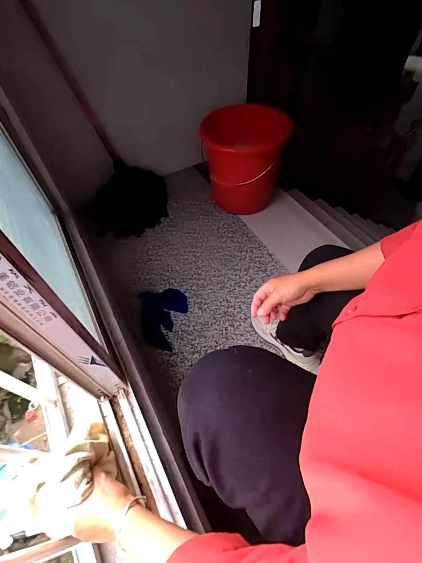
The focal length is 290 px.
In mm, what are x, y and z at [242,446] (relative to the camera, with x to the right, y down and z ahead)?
(32, 166, 293)

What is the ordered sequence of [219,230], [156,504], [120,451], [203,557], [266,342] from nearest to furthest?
[203,557] < [156,504] < [120,451] < [266,342] < [219,230]

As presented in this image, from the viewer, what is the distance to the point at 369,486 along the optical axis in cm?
14.2

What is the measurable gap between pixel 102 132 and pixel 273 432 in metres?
1.376

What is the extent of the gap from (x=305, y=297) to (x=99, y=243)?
1.002 meters

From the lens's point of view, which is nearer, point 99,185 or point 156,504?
point 156,504

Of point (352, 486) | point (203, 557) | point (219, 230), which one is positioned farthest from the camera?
point (219, 230)

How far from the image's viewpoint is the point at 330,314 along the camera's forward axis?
63.7 cm

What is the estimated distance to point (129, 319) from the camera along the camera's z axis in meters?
1.077

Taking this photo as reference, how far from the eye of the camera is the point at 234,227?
1.323m

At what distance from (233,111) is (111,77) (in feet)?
1.603

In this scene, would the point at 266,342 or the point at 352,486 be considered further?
the point at 266,342

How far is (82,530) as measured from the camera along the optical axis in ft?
1.257

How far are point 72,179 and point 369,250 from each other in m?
1.223

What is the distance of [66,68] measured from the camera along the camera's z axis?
1.046 meters

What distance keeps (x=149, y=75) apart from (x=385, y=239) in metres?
1.320

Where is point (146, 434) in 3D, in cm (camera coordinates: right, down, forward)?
(-11.7, 27.7, 52.6)

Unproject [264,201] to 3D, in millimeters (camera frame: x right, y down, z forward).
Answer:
(246, -371, 1343)

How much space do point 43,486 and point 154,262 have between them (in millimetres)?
887

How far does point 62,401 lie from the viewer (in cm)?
58.5

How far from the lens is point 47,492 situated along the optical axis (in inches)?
15.95

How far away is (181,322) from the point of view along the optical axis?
3.436ft

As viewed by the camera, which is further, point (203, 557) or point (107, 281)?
point (107, 281)
